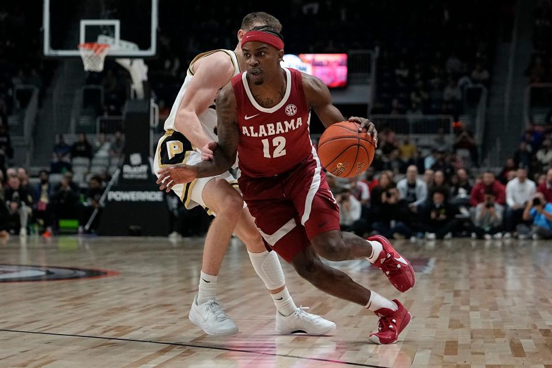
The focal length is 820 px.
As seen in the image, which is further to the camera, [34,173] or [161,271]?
[34,173]

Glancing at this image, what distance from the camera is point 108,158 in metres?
20.0

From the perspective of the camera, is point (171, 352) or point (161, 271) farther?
point (161, 271)

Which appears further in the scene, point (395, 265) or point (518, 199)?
point (518, 199)

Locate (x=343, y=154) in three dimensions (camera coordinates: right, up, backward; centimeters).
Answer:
(35, 15, -419)

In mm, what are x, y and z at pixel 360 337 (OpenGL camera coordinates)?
(456, -833, -4422)

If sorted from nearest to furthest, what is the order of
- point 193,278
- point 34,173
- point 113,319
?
point 113,319 → point 193,278 → point 34,173

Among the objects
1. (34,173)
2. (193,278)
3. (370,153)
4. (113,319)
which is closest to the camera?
(370,153)

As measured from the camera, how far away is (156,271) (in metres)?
8.66

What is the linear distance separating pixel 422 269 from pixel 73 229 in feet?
32.0

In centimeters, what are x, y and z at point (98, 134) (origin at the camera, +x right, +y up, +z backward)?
(-457, 126, -2097)

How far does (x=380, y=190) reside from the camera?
1497 centimetres

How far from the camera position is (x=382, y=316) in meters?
4.34

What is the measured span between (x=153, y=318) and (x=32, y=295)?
5.29ft

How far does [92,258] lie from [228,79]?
611 cm

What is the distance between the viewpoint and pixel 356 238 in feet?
14.2

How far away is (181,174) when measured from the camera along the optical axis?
161 inches

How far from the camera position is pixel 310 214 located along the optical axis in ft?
14.1

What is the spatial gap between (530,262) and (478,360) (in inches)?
250

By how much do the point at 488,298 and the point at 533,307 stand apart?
608 mm

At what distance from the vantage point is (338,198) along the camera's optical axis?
47.3ft

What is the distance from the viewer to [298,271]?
14.4 feet

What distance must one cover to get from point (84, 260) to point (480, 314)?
19.8 feet
